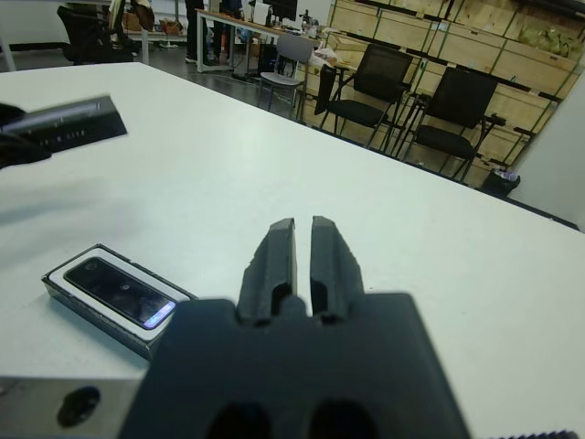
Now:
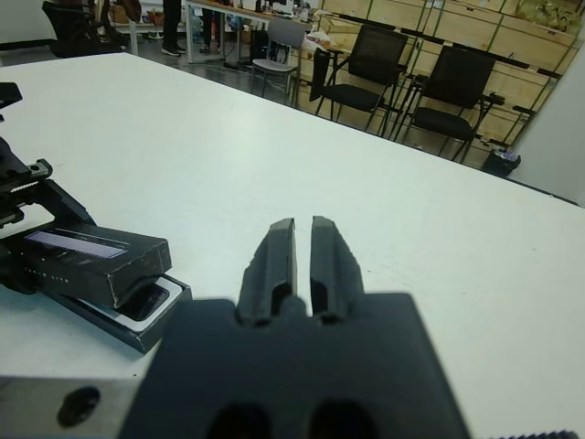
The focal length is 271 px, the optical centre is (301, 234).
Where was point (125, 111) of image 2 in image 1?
[137, 120]
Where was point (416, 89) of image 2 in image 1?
[419, 107]
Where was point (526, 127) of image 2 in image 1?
[526, 148]
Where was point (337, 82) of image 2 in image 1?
[342, 98]
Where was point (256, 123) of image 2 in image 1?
[263, 137]
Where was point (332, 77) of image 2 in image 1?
[337, 92]
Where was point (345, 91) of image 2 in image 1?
[350, 107]
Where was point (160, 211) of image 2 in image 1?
[169, 221]
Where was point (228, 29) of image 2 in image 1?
[237, 42]
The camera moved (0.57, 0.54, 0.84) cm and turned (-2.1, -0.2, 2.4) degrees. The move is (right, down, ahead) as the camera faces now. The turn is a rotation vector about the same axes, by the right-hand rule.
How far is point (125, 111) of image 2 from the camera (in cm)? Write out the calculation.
Match in image 1: (137, 120)
Lens distortion: small
Corrected for the turn = (137, 120) rotated by (2.1, 0.2, -2.4) degrees = (131, 115)
Disparity in x = 131 - 125 = 6 px, too small to triangulate
Estimated depth ~ 47.1 cm
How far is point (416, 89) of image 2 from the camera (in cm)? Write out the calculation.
Match in image 1: (419, 107)
Lens distortion: small
Corrected for the turn = (419, 107) rotated by (2.1, 0.2, -2.4) degrees = (417, 89)
Disparity in x = 417 - 416 = 1 px, too small to triangulate
Estimated depth ~ 214.0 cm
